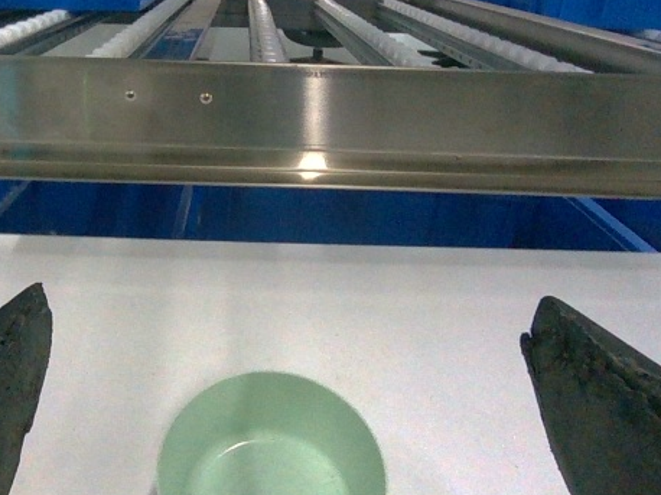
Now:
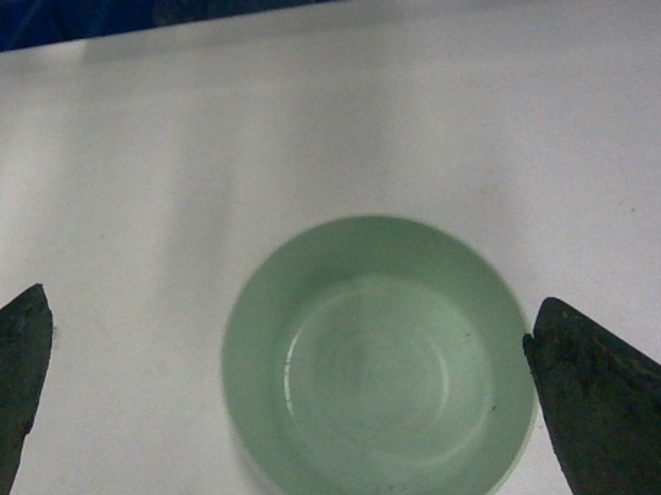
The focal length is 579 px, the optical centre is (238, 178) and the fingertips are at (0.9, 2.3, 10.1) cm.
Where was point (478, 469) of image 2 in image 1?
out of view
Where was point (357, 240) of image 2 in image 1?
[259, 394]
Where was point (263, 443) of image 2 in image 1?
out of view
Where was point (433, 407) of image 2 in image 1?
out of view
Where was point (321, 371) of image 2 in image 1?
out of view
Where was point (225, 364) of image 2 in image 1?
[159, 474]
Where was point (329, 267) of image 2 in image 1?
[232, 419]
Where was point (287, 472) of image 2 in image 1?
out of view
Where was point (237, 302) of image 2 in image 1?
[170, 427]
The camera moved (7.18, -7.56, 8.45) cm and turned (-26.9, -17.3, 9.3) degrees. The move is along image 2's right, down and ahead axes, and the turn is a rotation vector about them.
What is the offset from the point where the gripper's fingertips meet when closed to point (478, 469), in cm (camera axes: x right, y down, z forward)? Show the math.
Same point in image 1: out of view, so can't triangulate
Depth by eye ≈ 21.4 cm
Right of the camera ≈ 9.0 cm
Down from the camera ≈ 10.9 cm
From the fingertips = (right, down, depth) − fingertips = (9.0, 10.9, 21.4) − (0.9, 2.3, 10.1) = (8.1, 8.6, 11.3) cm
Would the fingertips close on that exact spot? no
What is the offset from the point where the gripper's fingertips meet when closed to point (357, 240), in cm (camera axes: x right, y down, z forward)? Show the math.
Same point in image 1: (259, 394)
Lens distortion: small
Without the rotation = (259, 394) rotated by (26.9, 17.3, -9.3) degrees = (451, 95)
Disparity in y = 95 − 240 = -145 px
Pixels from centre = 95 − 178 = -83 px
Depth = (focal length × move down − pixels from centre × move ahead) / disparity = (579 × (-7.56) − (-83) × 8.45) / (-145) = (-4377.24 − (-701.35)) / (-145) = -3675.89 / (-145) = 25.4 cm
Right of the camera = (x − centre x) × depth / focal length = (357 − 238) × 25.4 / 579 = 5.2 cm
Down from the camera = (y − centre y) × depth / focal length = (240 − 178) × 25.4 / 579 = 2.7 cm
From the fingertips = (right, down, depth) − fingertips = (5.2, 2.7, 25.4) − (0.9, 2.3, 10.1) = (4.3, 0.4, 15.3) cm
Would the fingertips close on that exact spot? no
